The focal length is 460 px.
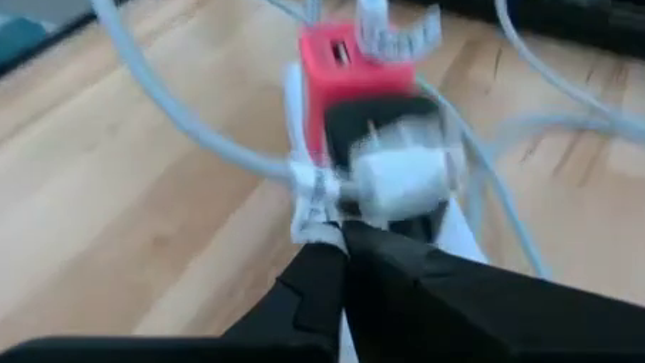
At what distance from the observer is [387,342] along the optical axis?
0.237ft

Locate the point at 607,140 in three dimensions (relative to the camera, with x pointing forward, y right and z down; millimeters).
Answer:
(228, 135, -20)

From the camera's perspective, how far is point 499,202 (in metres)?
0.204

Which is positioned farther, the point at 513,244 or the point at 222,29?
the point at 222,29

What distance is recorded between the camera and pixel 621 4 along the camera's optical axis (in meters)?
0.292

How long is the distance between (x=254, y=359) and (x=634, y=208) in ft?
0.703

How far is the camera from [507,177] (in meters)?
0.213

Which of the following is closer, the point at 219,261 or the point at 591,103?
the point at 219,261

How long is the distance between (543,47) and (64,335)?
28.7 cm

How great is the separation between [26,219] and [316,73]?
0.485 feet

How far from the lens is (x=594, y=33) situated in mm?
269

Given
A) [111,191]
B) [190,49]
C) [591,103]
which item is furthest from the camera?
[190,49]

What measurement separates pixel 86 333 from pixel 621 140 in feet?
0.815

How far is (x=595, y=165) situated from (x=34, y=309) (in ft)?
0.801

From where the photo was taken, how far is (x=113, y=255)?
0.186m

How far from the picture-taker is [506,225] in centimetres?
19.6

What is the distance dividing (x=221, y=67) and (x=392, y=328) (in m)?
0.229

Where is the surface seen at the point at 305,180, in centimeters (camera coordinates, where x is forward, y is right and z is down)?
(10.6, -0.4, 0.0)

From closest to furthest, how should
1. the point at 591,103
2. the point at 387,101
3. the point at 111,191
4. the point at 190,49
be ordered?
the point at 387,101 → the point at 111,191 → the point at 591,103 → the point at 190,49

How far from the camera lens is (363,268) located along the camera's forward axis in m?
0.084

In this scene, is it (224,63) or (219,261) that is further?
(224,63)

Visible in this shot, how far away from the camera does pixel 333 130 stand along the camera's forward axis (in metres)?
0.139

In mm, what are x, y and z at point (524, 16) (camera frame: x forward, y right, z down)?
(280, 120, -99)
